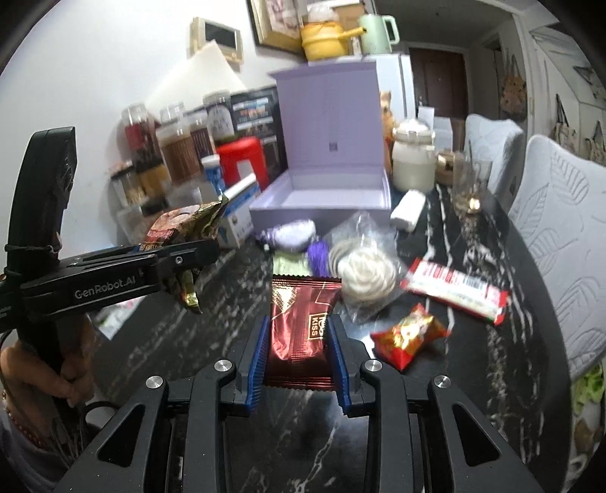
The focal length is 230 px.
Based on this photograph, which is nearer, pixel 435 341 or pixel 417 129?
pixel 435 341

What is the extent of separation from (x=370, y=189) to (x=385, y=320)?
0.352 m

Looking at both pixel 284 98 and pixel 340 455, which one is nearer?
pixel 340 455

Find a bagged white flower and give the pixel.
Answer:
[366,271]

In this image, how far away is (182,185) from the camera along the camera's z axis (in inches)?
13.33

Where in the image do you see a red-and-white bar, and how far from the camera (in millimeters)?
(455, 290), 224 millimeters

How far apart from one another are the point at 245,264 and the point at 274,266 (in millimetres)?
57

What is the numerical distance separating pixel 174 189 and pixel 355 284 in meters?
0.321

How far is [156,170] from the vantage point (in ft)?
1.289

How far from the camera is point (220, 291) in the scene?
303mm

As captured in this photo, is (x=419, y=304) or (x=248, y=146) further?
(x=248, y=146)

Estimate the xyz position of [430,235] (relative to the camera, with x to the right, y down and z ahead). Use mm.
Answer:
(211, -37, 330)

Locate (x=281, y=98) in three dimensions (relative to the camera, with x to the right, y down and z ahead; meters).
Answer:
(-0.038, -0.359, 0.434)

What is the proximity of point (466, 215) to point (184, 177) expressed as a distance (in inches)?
20.39

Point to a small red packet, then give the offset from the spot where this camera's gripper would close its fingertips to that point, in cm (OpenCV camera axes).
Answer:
(409, 336), offset (9.2, 2.8, 4.3)

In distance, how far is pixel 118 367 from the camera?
0.207m

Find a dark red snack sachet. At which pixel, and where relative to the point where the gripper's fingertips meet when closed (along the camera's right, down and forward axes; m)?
(303,326), offset (0.002, -0.001, -0.011)

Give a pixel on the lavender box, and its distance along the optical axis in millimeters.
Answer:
(322,197), 488 millimeters

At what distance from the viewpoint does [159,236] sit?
14.5 centimetres

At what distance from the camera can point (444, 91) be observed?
2390mm

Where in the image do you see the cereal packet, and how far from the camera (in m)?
(182,224), 0.151 m

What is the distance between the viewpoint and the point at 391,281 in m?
0.227

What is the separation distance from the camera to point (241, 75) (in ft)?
2.043
